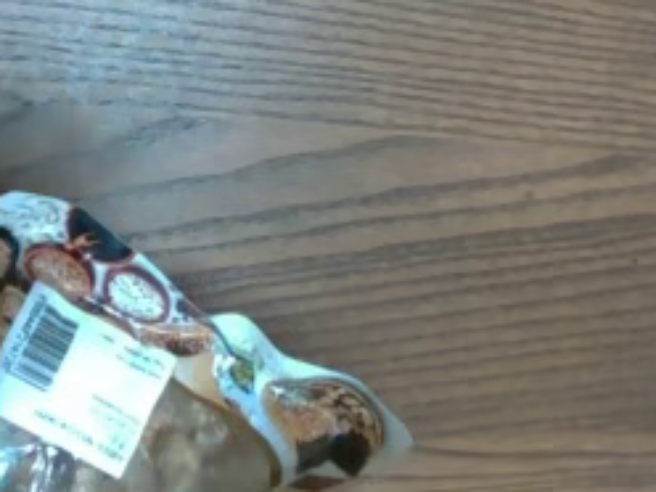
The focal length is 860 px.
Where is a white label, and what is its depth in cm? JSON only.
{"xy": [83, 376], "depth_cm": 24.0}
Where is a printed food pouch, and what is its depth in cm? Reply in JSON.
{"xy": [157, 419], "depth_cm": 25.0}
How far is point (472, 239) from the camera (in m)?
0.328
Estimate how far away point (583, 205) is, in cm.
34.1
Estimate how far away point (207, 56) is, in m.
0.277
